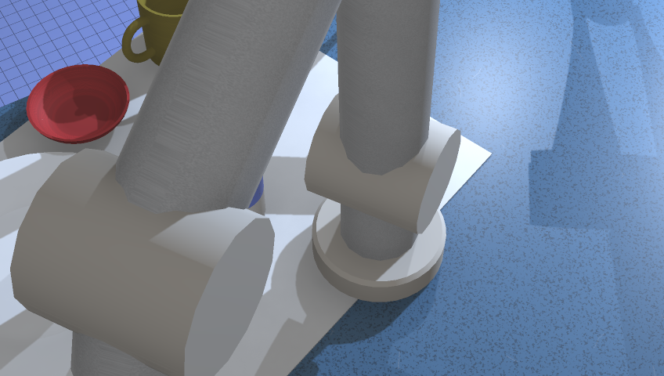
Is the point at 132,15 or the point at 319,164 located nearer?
the point at 319,164

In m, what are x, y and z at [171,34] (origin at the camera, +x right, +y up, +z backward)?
(-0.173, 0.164, -1.133)

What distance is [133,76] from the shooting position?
117.6 centimetres

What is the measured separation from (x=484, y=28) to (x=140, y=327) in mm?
786

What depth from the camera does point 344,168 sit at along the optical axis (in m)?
0.891

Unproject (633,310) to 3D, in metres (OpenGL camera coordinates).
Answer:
(0.286, -0.116, -1.000)

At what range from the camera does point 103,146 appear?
1.116 metres

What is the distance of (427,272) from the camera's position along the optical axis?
98.8cm

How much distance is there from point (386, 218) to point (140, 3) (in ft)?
1.303

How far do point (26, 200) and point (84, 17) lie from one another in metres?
1.326

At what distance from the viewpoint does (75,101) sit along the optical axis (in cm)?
114.8

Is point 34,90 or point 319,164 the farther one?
point 34,90

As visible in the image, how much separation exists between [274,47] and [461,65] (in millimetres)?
670

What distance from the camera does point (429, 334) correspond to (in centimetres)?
98.5

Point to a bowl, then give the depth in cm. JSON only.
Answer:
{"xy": [78, 103], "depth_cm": 114.6}

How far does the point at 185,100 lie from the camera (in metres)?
0.544

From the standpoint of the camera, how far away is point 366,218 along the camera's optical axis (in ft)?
3.081

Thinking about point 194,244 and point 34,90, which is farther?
point 34,90
